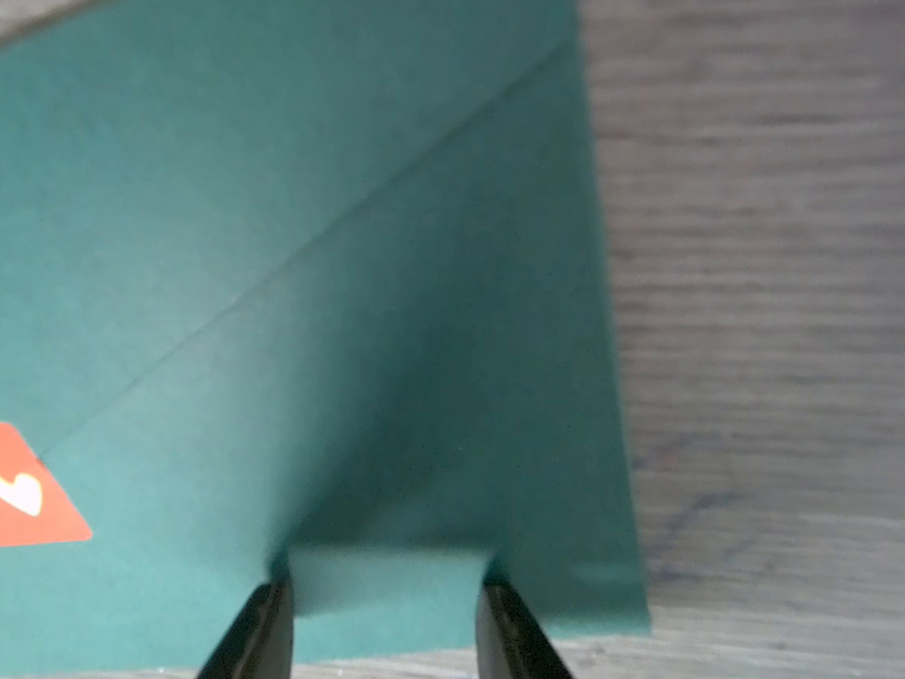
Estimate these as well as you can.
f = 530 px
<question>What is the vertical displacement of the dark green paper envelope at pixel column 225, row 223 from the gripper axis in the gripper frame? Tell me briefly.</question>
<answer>6.7 cm up in the wrist view.</answer>
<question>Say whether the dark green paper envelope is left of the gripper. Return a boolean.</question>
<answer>True</answer>
